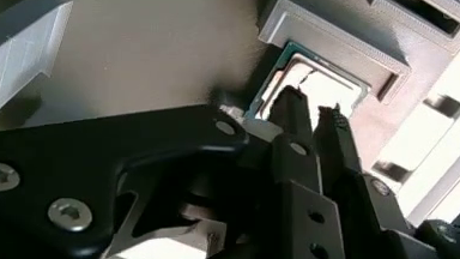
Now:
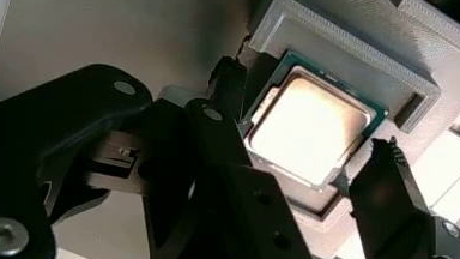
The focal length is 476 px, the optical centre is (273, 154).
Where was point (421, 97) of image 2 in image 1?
[396, 76]
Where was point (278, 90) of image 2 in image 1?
[282, 73]
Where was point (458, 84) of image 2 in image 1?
[426, 65]
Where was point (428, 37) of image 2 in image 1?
[400, 28]
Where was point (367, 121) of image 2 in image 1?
[354, 96]
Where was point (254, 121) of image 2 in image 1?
[264, 99]
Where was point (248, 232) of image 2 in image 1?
moved
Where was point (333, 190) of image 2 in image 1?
hidden
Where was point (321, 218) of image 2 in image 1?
hidden
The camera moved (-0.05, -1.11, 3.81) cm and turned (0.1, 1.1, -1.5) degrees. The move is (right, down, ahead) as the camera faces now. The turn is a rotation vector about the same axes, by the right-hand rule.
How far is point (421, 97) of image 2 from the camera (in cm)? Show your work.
Same point in image 1: (396, 76)
Lens distortion: small
With the camera's turn undone = (396, 76) rotated by (-0.1, -1.1, 1.5) degrees = (388, 80)
Shift in x = 388 - 421 = -33 px
Pixels from centre = 388 - 273 = 115 px
Depth = (focal length * move right - pixels from centre * move ahead) / shift = (476 * (-0.05) - 115 * 3.81) / (-33) = (-23.8 - 438.15) / (-33) = -461.95 / (-33) = 14.0 cm
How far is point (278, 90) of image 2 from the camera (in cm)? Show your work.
Same point in image 1: (282, 73)
Lens distortion: small
With the camera's turn undone = (282, 73) rotated by (-0.1, -1.1, 1.5) degrees = (275, 74)
Shift in y = 74 - 90 = -16 px
Pixels from centre = 74 - 154 = -80 px
Depth = (focal length * move down - pixels from centre * move ahead) / shift = (476 * (-1.11) - (-80) * 3.81) / (-16) = (-528.36 - (-304.8)) / (-16) = -223.56 / (-16) = 14.0 cm
